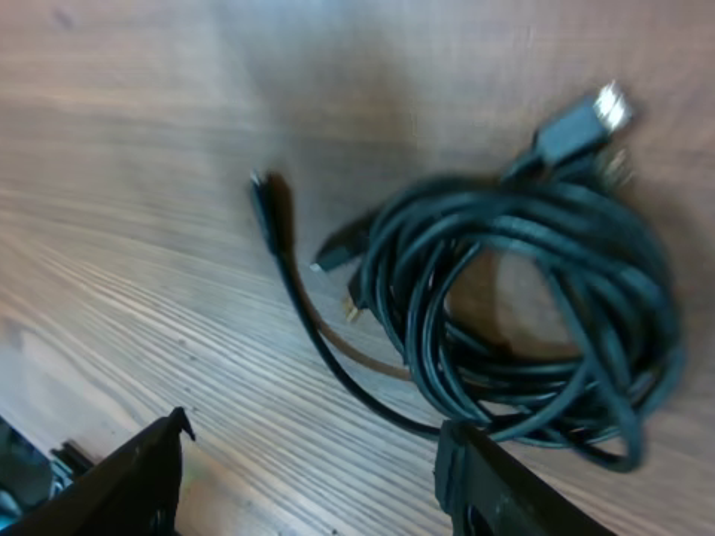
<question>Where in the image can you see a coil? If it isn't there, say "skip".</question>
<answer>column 531, row 311</answer>
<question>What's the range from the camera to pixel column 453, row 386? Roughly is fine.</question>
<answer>About 19cm.</answer>
